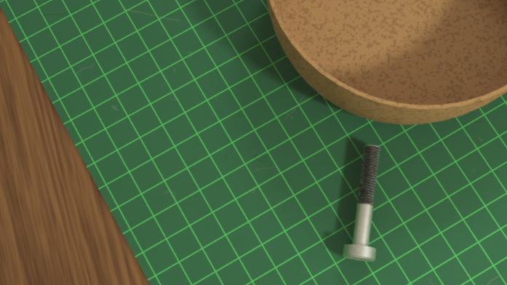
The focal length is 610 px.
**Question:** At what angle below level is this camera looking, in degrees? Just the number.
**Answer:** 74

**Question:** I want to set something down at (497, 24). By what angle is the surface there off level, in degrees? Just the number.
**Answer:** 0

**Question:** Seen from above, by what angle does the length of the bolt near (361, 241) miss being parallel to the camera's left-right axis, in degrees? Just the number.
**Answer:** 81

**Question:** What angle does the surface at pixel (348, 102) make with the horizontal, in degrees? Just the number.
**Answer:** 85

